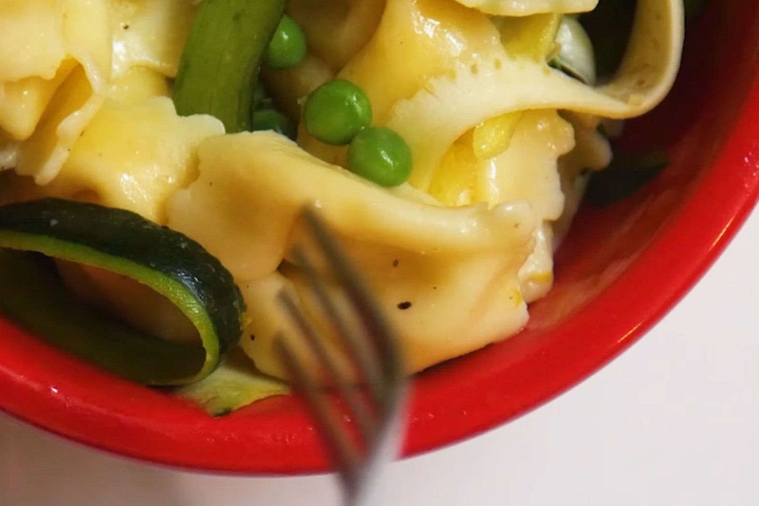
Prompt: How far from the camera would you say the tortellini at (378, 235) is? Tell me briefly.
Response: Somewhere near 0.179 metres.

Prompt: How far back from the lens is the zucchini slice with green skin at (119, 257)? Tell me briefly.
Response: The depth is 0.169 metres.

Prompt: Tell me how far it is between the tortellini at (378, 235) and the green pea at (337, 112). Tell me briefly.
Response: Looks like 0.018 metres.

Prompt: Next: the green pea at (337, 112) or the fork tine at (356, 295), which is closer to the camera? Tell me briefly.
Response: The fork tine is nearer the lens.

Prompt: Compute the norm of the vector from the zucchini slice with green skin at (119, 257) to the fork tine at (356, 295). Tell me briefly.
Response: Straight line: 0.036 metres.

